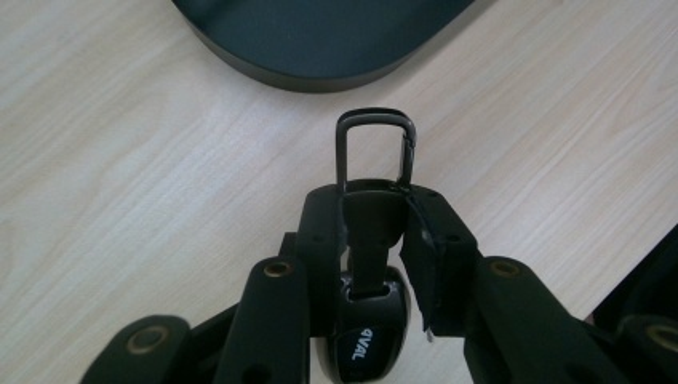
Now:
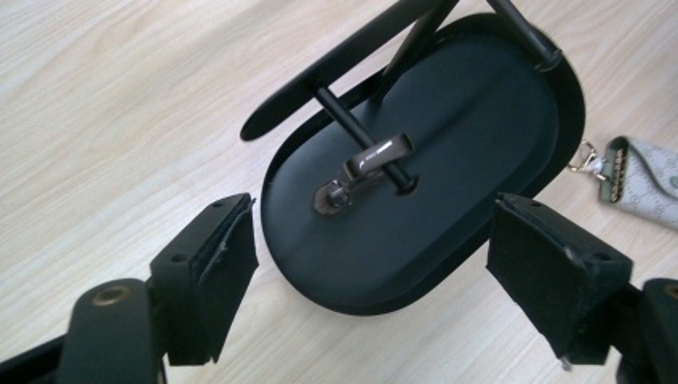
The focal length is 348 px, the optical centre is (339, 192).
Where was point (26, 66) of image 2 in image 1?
out of view
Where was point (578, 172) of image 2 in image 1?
out of view
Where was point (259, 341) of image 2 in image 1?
[176, 143]
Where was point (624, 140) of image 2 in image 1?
out of view
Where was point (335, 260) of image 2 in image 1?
[281, 23]
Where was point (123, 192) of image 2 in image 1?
out of view
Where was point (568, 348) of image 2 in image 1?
on the gripper
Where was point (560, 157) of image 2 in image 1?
out of view
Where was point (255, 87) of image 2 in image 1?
out of view
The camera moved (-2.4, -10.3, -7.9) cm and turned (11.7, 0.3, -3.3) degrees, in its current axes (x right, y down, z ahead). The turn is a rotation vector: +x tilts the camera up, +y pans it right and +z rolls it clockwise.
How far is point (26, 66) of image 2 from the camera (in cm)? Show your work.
Same point in image 1: out of view, so can't triangulate
Estimated depth ~ 26.0 cm
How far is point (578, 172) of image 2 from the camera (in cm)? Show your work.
Same point in image 1: out of view, so can't triangulate
Estimated depth ~ 31.4 cm
